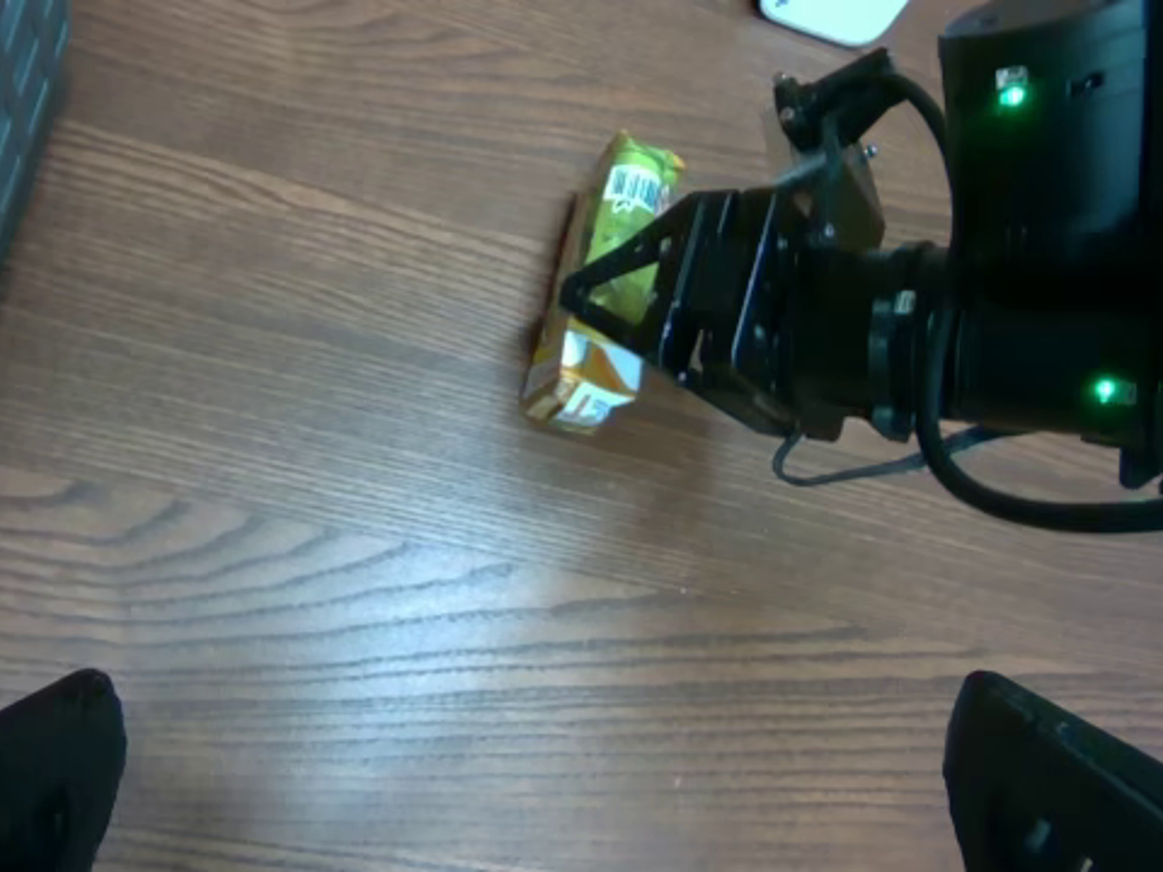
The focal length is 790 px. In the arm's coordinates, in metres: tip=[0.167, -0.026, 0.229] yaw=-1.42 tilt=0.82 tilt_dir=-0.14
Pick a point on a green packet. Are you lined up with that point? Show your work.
Green packet: at (640, 170)
Where the gripper would land, going straight down: (343, 701)
Error right in the picture ~ 0.117 m
Error up in the picture ~ 0.242 m
Picture right, in the arm's axes = (cos(yaw), sin(yaw)) = (cos(-1.42), sin(-1.42)) = (0.150, -0.989)
Picture up, in the arm's axes = (-sin(yaw), cos(yaw)) = (0.989, 0.150)
Move = error right * picture right + error up * picture up = 0.117 * (0.150, -0.989) + 0.242 * (0.989, 0.150) = (0.257, -0.079) m
Goal = tip + move = (0.167, -0.026) + (0.257, -0.079) = (0.424, -0.105) m
Distance to move = sqrt(0.257**2 + (-0.079)**2) = 0.269 m
Lined up (within 0.02 m)? 0.269 >= 0.02, so no
